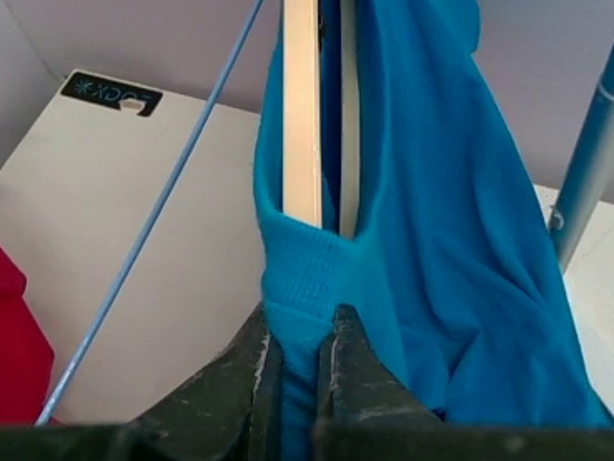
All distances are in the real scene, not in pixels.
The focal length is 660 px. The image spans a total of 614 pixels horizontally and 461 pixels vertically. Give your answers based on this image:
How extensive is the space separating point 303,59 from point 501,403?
0.342 metres

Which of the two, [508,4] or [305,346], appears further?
[508,4]

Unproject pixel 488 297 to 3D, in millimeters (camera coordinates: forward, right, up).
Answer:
(425, 120, -44)

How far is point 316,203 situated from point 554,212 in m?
0.314

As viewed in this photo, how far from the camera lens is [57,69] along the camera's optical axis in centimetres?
72.5

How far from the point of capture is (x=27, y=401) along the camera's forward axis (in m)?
0.456

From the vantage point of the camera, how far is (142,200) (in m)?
0.619

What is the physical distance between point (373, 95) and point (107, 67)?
561 millimetres

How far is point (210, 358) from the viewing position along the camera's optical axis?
53.0 cm

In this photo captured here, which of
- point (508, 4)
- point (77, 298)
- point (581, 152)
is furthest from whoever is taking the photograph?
point (77, 298)

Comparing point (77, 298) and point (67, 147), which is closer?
point (77, 298)

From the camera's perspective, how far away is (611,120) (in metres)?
0.308

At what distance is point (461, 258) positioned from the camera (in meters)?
0.422

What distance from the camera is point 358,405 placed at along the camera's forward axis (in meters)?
0.086

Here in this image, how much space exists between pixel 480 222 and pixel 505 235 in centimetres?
1.9

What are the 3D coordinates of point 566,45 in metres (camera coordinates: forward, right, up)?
(0.463, 0.187, 0.133)

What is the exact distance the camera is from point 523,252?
0.420m

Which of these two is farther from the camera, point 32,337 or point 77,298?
point 77,298

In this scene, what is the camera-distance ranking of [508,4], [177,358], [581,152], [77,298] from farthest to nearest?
[77,298]
[177,358]
[508,4]
[581,152]

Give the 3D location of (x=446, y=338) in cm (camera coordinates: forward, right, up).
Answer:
(42.4, 9.2, -7.1)

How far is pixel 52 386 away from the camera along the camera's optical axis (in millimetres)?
532

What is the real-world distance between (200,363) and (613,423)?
31.6 cm

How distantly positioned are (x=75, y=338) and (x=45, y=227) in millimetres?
123
